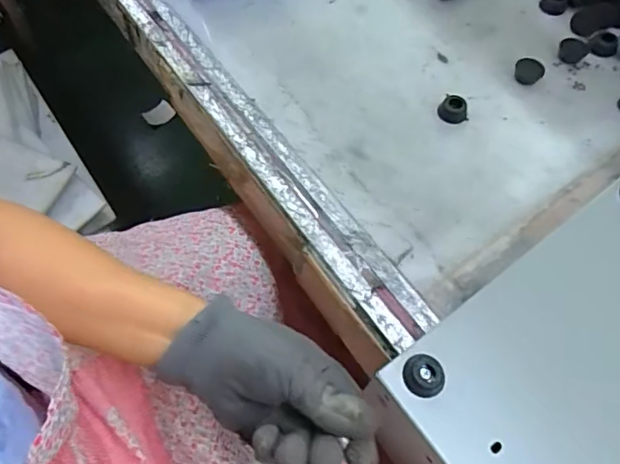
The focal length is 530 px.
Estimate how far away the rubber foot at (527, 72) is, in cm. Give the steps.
Opposite edges: (513, 72), (545, 72)
True size ≈ 2.8 cm
Size in pixels = 545 − 513 = 32 px
Depth = focal length × true size ÷ size in pixels = 530 × 2.8 ÷ 32 = 46.4 cm
